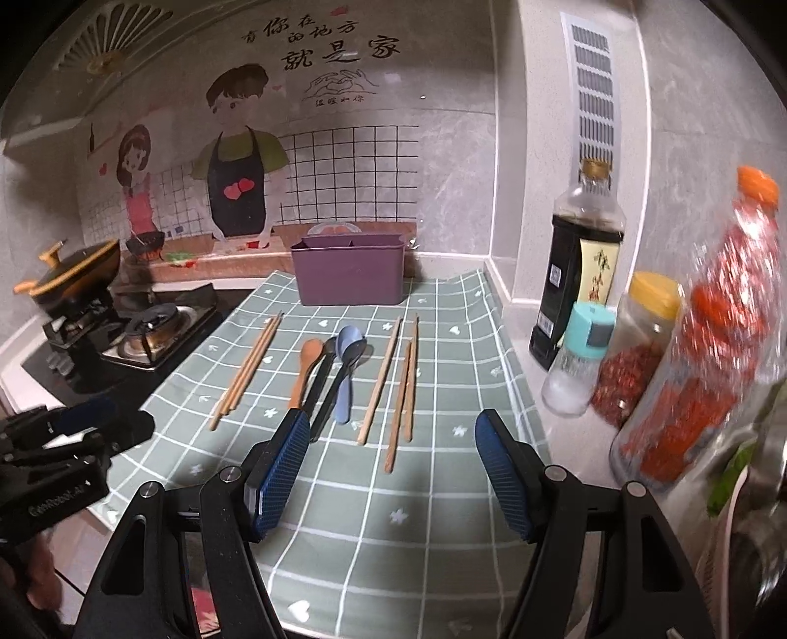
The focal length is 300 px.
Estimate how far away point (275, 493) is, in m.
0.075
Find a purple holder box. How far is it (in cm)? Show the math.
Position in the image: (348, 269)
Endpoints: (294, 270), (403, 268)
Span in the image = sqrt((403 - 294)**2 + (270 - 268)**2) = 109 px
Physical span ~ 18.3 cm
Depth = focal length * physical span / span in the image = 300 * 18.3 / 109 = 50.4 cm
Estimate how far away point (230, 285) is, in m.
0.621
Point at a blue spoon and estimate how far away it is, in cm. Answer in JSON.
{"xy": [350, 334], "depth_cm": 40.8}
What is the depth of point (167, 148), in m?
0.496
